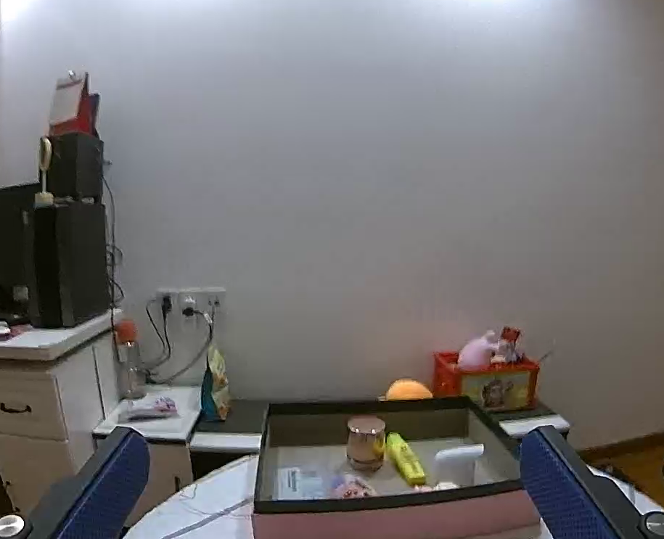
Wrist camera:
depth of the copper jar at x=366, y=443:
0.48 meters
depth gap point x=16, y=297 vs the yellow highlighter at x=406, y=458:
0.83 meters
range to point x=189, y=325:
1.45 meters
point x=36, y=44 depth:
1.34 meters
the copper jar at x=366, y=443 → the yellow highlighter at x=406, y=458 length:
0.05 meters
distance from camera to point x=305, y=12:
1.42 meters
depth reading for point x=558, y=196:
1.54 meters
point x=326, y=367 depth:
1.51 meters
